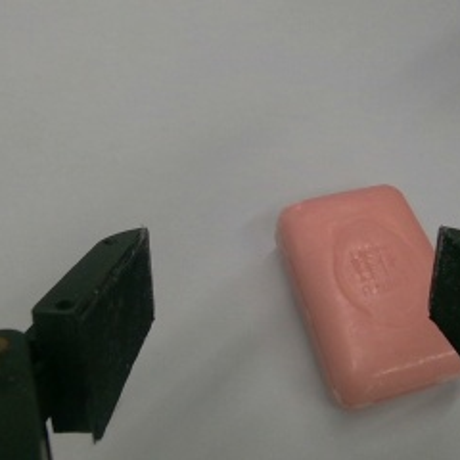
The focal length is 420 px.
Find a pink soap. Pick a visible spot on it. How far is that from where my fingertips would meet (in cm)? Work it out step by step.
Where the fingertips would meet: pixel (284, 257), depth ~ 11.4 cm
Pink soap: pixel (355, 246), depth ~ 15.1 cm
Forward = object depth - fingertip depth = 15.1 - 11.4 = 3.7 cm
Right of the fingertips ~ 2.9 cm
Down from the fingertips ~ -0.2 cm
Distance = sqrt(forward**2 + right**2 + down**2) = sqrt(3.7**2 + 2.9**2 + (-0.2)**2) = 4.7 cm
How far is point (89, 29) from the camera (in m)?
0.265
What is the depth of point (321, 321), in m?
0.140
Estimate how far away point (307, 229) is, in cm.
15.5
